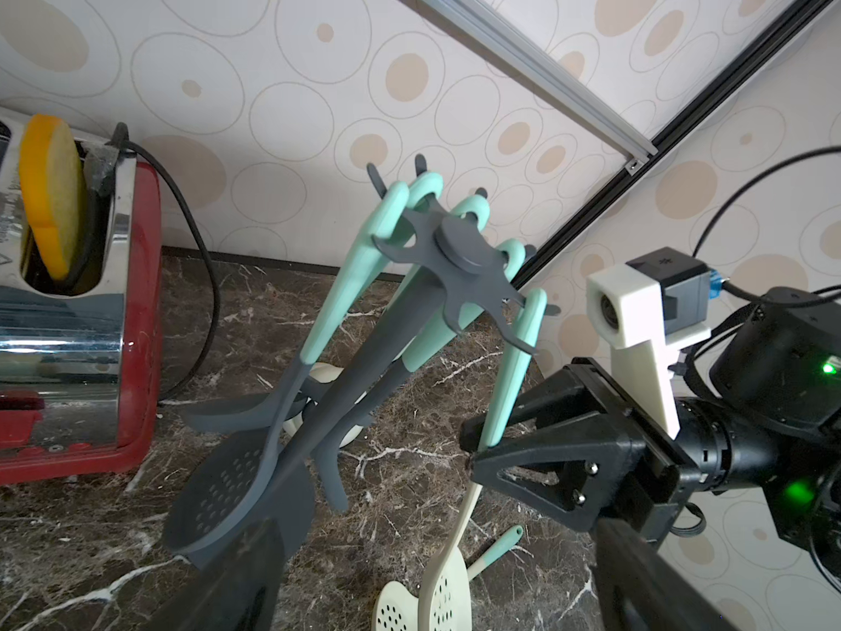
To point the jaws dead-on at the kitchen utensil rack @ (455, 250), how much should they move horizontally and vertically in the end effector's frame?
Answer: Jog 0.9 cm right and 4.2 cm up.
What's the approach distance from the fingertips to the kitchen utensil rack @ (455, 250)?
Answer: Approx. 10.3 cm.
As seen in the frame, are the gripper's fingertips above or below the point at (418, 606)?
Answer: The gripper's fingertips appear above the point at (418, 606) in the frame.
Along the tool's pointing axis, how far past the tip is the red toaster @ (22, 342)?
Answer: 14.6 cm forward.
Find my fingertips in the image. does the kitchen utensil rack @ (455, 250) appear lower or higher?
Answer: The kitchen utensil rack @ (455, 250) is higher in the image.
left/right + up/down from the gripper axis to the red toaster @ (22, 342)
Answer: Move 26.8 cm left and 2.7 cm down.
